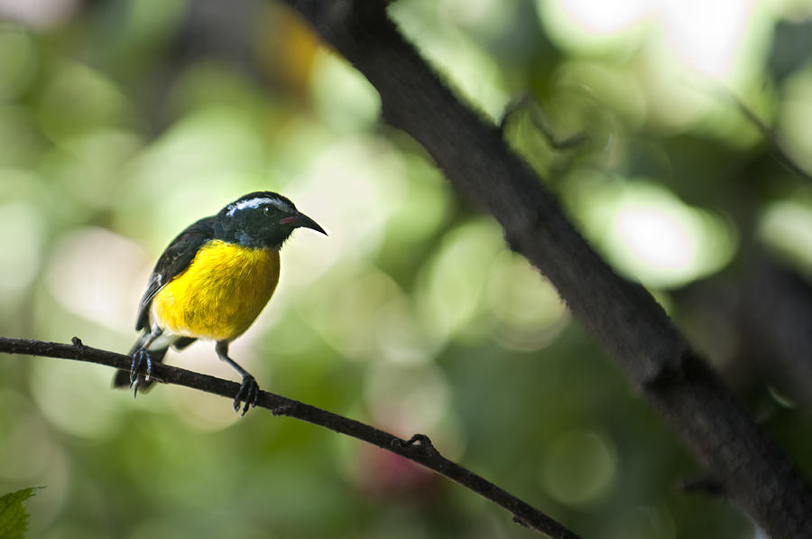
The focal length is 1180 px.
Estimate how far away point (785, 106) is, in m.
0.557
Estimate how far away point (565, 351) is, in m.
0.531
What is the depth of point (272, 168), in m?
0.628
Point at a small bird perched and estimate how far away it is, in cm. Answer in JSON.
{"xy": [214, 284], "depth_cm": 43.0}
